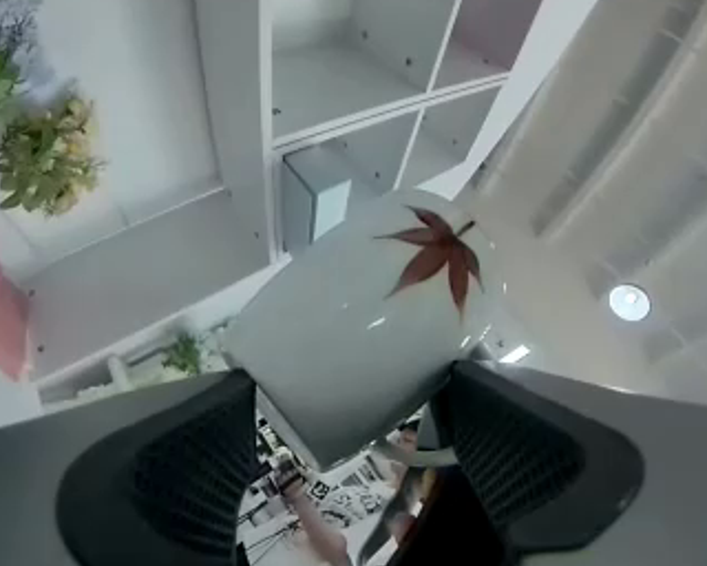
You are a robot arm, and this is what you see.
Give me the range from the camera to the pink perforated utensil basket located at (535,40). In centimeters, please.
No pink perforated utensil basket visible

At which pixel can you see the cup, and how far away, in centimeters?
(361,315), 8.8 cm

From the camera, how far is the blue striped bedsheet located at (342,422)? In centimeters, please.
Blue striped bedsheet not visible

